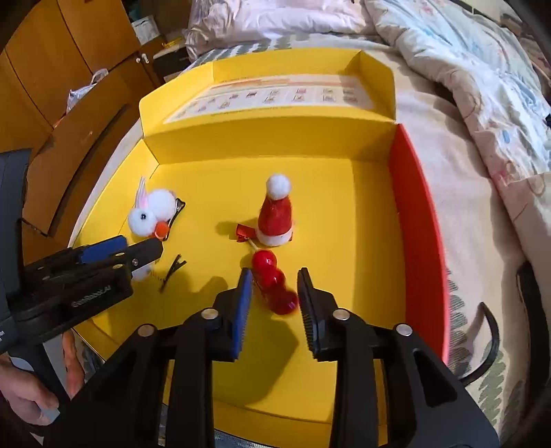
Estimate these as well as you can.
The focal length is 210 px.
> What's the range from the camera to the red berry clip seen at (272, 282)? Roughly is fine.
about 0.14 m
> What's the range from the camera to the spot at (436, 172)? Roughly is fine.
about 0.19 m
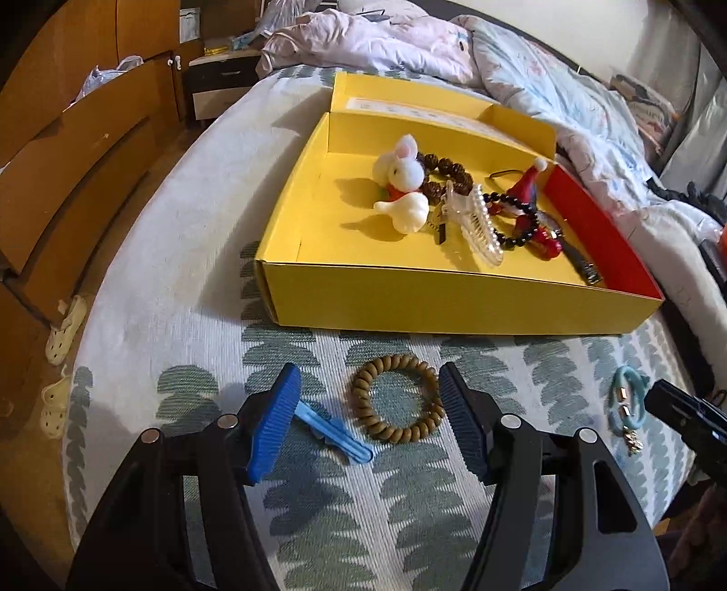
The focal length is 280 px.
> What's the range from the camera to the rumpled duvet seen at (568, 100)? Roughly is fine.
about 0.74 m
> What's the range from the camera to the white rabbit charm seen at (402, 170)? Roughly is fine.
about 0.21 m
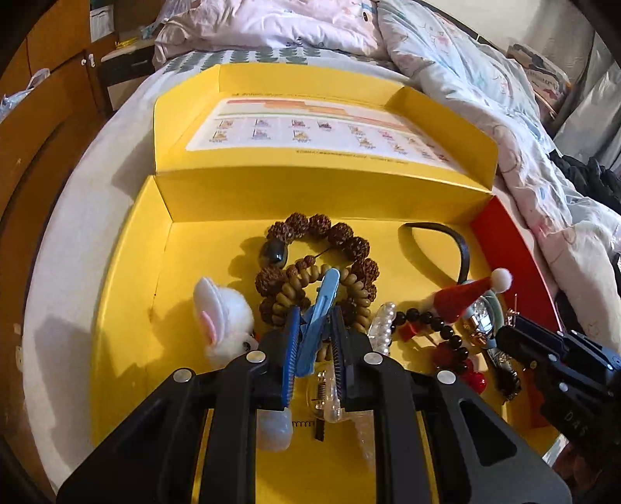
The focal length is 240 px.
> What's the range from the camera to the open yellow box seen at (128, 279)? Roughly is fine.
about 0.11 m
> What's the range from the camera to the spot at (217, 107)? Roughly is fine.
about 0.24 m
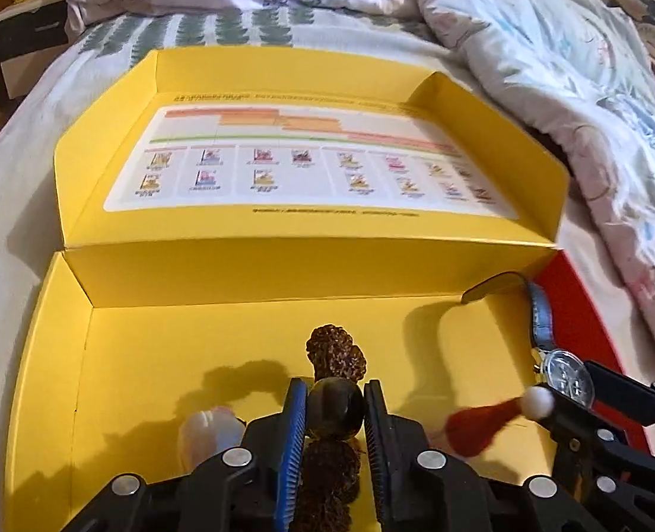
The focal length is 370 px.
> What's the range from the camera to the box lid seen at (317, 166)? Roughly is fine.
about 0.24 m
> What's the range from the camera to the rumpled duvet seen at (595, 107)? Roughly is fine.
about 0.37 m
